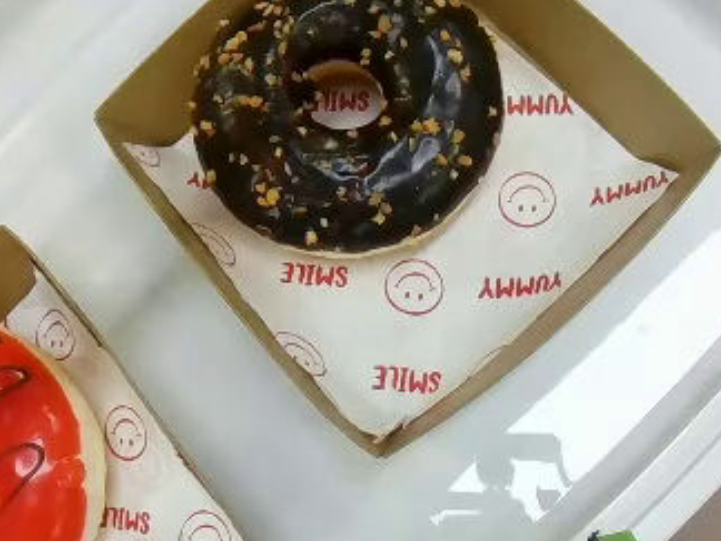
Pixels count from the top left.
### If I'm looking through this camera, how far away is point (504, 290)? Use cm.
Looks like 23.0 cm.

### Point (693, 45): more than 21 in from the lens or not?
no

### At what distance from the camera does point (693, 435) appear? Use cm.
Estimated at 20.9 cm.

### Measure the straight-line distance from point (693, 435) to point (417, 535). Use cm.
approx 8.5 cm

